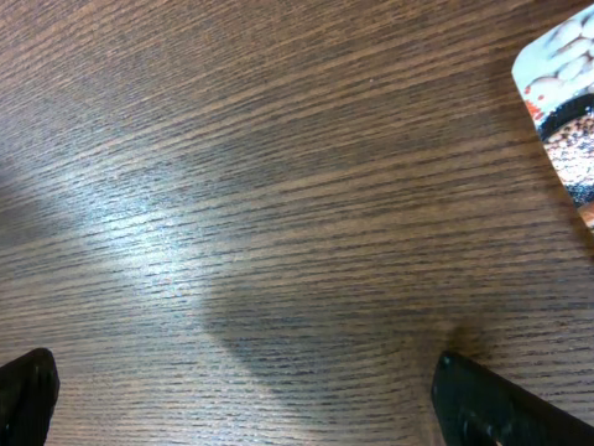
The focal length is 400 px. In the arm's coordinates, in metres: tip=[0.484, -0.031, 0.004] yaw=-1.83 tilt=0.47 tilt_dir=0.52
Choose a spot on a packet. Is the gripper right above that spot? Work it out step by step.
Packet: at (579, 69)
Going straight down, the gripper lands at: (274, 335)
Offset right in the picture ≈ 0.063 m
Offset up in the picture ≈ 0.065 m
Picture right, in the arm's axes = (cos(yaw), sin(yaw)) = (cos(-1.83), sin(-1.83)) = (-0.256, -0.967)
Picture up, in the arm's axes = (-sin(yaw), cos(yaw)) = (0.967, -0.256)
Move = offset right · picture right + offset up · picture up = 0.063 · (-0.256, -0.967) + 0.065 · (0.967, -0.256) = (0.047, -0.078) m
Target = tip + move = (0.484, -0.031) + (0.047, -0.078) = (0.531, -0.109) m
Length of the move = √(0.047² + (-0.078)²) = 0.091 m
Lined up (within 0.02 m)? 0.091 ≥ 0.02, so no
